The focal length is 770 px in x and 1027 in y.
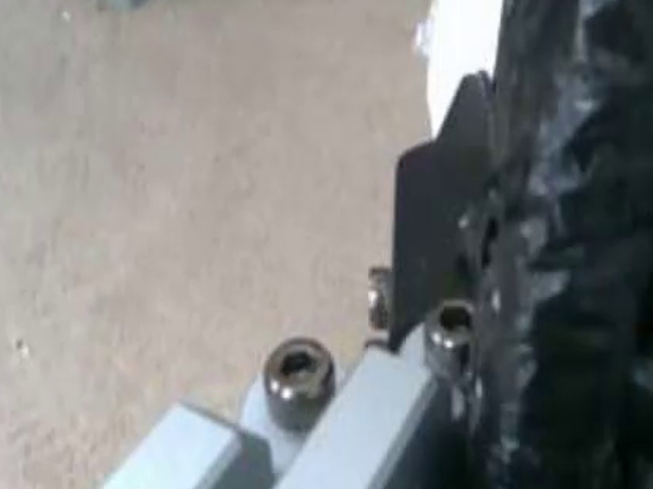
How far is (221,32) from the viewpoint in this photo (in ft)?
1.940

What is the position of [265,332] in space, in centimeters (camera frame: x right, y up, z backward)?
(-3.7, -4.1, -49.8)

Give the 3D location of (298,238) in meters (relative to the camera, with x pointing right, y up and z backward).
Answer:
(-0.017, 0.004, -0.513)

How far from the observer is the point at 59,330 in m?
0.545

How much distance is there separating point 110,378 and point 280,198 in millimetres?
138

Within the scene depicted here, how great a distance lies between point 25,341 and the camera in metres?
0.550

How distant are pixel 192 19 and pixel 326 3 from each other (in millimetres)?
109

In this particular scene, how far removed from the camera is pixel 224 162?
1.808 ft

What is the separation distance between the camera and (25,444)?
524 mm

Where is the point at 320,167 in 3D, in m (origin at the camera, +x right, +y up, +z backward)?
(-0.003, 0.040, -0.526)

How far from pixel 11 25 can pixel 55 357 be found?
0.797ft

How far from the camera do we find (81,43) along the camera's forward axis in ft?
2.066

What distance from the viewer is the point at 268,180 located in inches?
21.07

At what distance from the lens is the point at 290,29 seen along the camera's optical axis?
22.56 inches

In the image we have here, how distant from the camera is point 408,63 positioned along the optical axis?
53.3 centimetres

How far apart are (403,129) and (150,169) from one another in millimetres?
186
